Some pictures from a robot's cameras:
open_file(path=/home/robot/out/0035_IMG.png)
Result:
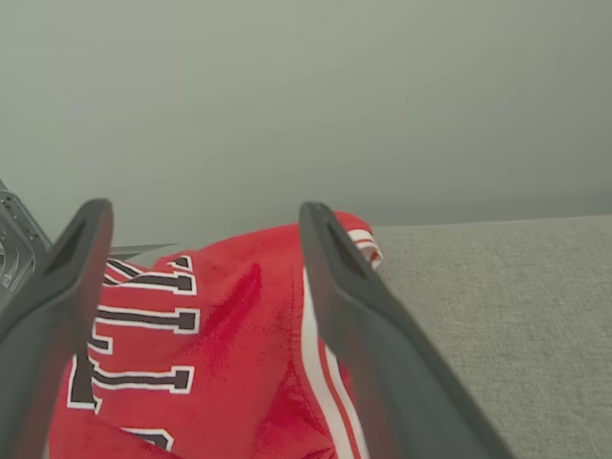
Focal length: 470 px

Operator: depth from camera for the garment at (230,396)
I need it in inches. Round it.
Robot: 9 in.
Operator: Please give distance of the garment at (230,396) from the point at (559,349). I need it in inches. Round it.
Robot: 7 in.
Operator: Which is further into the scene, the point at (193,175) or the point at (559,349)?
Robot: The point at (193,175).
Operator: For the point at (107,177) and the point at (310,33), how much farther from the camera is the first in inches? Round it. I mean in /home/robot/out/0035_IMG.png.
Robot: 6 in.
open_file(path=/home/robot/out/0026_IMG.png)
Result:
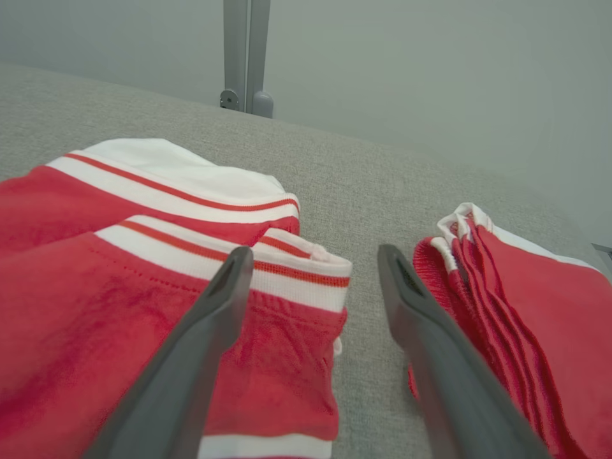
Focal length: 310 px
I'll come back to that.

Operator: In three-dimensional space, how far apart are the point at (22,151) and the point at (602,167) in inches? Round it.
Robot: 38 in.
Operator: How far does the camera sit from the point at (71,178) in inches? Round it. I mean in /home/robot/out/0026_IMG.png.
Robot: 6 in.
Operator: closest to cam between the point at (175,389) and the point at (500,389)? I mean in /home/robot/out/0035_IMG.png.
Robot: The point at (175,389).
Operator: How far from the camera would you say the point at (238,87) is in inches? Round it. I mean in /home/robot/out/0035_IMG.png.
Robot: 23 in.
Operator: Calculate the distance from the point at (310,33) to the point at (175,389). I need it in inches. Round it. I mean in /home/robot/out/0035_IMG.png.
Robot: 17 in.
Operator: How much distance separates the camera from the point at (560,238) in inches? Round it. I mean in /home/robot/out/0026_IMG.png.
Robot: 12 in.
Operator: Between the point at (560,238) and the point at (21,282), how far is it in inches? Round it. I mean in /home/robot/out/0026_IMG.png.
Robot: 16 in.
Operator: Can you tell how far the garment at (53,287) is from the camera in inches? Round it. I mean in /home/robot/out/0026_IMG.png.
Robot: 4 in.
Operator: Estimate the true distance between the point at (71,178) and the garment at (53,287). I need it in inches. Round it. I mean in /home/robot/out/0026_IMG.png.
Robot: 3 in.
